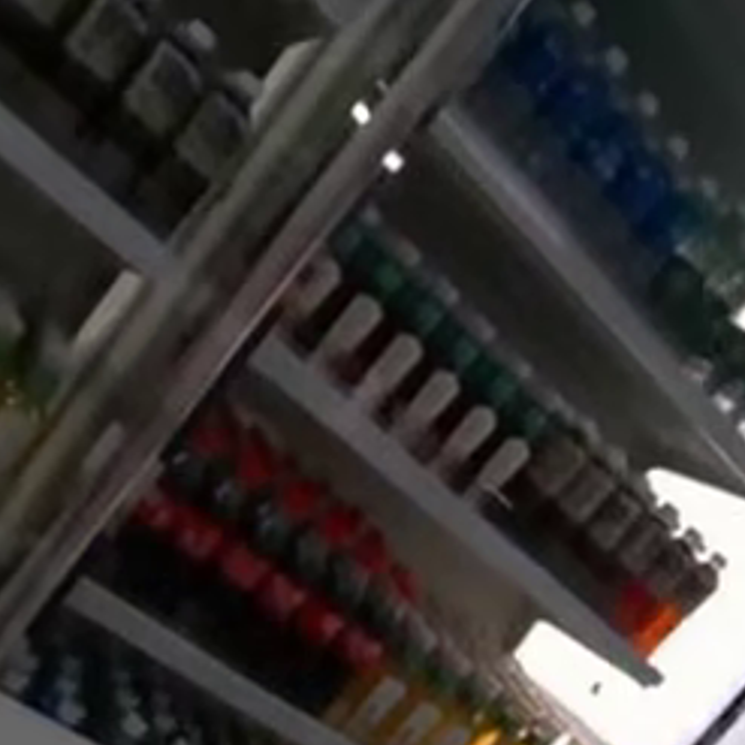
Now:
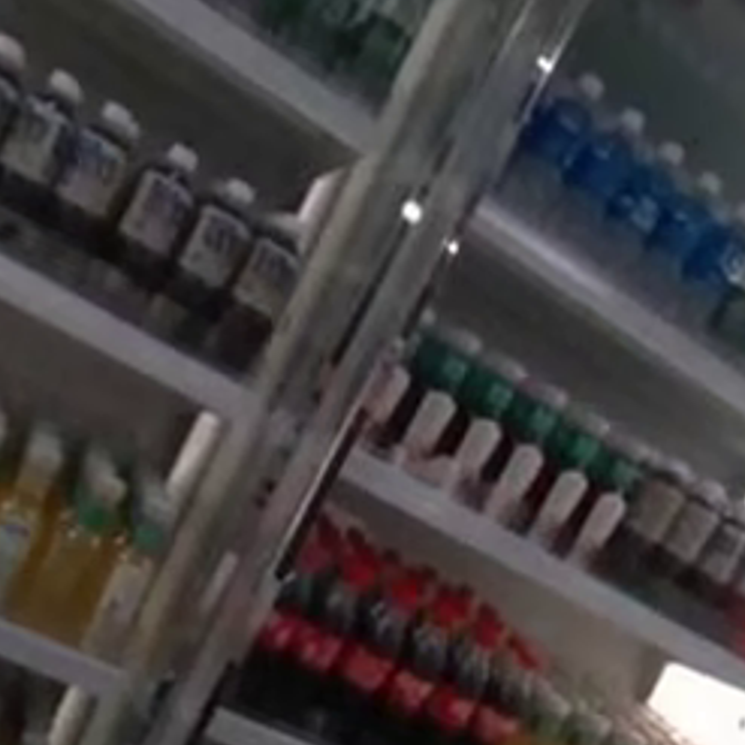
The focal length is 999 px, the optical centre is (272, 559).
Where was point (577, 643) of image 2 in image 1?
[455, 586]
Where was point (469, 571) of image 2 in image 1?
[363, 490]
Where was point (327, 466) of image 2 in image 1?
[237, 348]
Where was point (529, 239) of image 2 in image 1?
[487, 160]
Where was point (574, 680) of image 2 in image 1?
[446, 617]
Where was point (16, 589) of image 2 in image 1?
out of view
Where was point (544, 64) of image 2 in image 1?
out of view
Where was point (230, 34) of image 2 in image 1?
out of view
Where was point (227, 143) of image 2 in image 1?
out of view
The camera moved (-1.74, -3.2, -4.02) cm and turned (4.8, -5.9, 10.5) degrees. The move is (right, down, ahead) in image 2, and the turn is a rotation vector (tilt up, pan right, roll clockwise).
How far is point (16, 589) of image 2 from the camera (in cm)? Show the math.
In image 1: out of view, so can't triangulate
Depth by eye ≈ 115.2 cm
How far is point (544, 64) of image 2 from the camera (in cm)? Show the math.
In image 1: out of view, so can't triangulate
Depth by eye ≈ 111.3 cm
